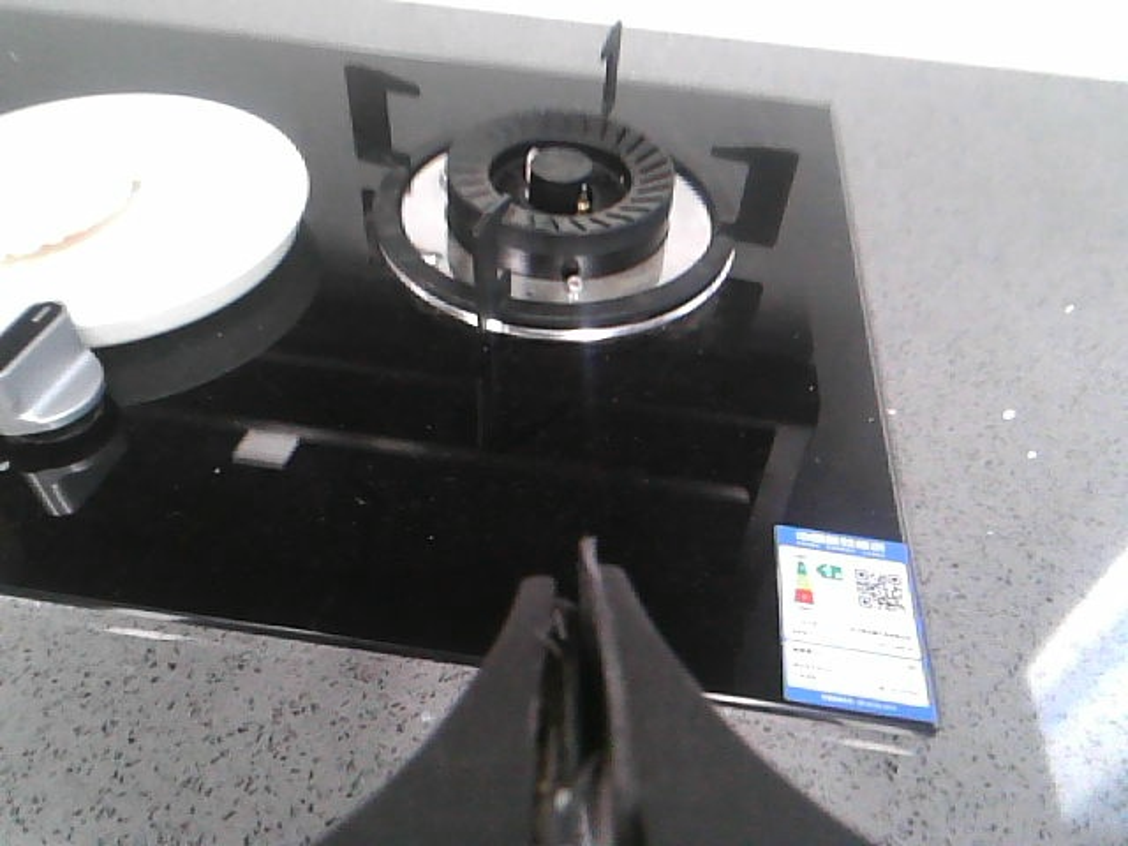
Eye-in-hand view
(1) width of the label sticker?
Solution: ~48 mm
